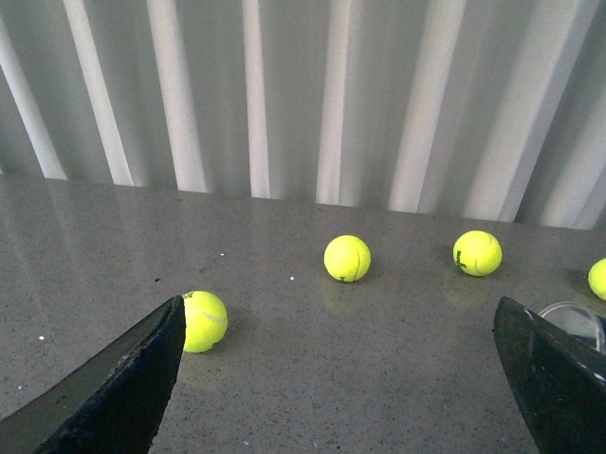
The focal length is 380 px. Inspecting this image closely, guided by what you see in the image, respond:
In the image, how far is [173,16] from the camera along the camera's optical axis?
1.998ft

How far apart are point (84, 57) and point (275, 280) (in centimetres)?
51.6

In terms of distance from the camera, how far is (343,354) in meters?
0.438

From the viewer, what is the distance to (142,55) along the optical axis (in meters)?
0.671

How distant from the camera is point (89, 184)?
80.2 cm

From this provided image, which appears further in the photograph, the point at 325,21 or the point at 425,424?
the point at 325,21

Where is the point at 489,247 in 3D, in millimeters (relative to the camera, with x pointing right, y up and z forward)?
(274, -31, 553)

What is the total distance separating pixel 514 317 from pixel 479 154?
2.224 ft

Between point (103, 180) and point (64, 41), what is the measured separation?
11.01 inches

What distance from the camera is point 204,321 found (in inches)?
16.05

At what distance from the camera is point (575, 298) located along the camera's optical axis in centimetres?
54.7

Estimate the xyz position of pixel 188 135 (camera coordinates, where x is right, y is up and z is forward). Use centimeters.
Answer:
(-21.9, 17.6, 72.4)

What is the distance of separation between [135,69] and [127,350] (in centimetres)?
74.3

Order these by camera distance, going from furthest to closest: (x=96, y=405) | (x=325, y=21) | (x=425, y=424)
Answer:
1. (x=325, y=21)
2. (x=425, y=424)
3. (x=96, y=405)

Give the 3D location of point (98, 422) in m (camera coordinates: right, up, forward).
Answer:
(-0.035, -0.034, 0.064)

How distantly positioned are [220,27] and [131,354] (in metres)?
0.659

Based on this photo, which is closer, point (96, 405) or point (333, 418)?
point (96, 405)

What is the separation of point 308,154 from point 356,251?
0.869 ft

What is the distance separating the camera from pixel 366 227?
2.315 feet

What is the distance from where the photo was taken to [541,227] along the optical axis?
73.6 centimetres

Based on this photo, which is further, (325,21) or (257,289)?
(325,21)

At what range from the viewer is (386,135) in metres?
0.690

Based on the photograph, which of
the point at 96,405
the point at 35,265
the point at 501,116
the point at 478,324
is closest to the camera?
the point at 96,405
